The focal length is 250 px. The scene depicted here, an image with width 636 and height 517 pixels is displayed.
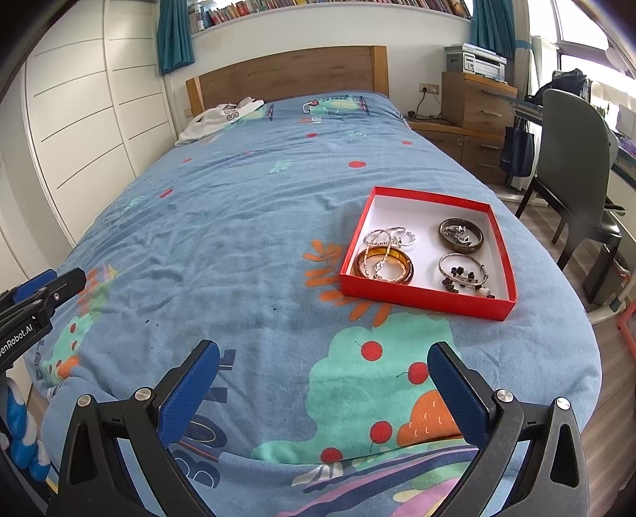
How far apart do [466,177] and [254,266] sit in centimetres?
53.1

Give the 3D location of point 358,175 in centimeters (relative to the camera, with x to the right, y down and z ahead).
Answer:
(7.5, -20.9, 50.3)

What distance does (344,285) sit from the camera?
272 mm

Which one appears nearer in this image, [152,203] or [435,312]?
[435,312]

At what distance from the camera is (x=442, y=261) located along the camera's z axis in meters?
0.301

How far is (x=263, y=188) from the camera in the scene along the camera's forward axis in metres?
0.500

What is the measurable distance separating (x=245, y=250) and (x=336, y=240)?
5.33 inches

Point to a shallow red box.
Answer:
(421, 297)

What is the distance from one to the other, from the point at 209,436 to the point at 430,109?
220.0 cm

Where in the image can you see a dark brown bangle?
(461, 235)

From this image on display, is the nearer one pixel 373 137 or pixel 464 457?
pixel 464 457

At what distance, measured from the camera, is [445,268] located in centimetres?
29.3

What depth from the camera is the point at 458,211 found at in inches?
13.86

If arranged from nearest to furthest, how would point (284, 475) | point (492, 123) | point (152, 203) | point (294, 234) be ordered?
point (284, 475) < point (294, 234) < point (152, 203) < point (492, 123)

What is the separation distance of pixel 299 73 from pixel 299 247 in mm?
1722

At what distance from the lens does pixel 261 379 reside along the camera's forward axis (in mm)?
219

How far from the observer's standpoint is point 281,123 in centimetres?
108.3

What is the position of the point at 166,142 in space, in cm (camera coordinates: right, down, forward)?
(-132.8, -109.0, 154.8)

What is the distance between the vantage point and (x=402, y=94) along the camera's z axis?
4.771 feet
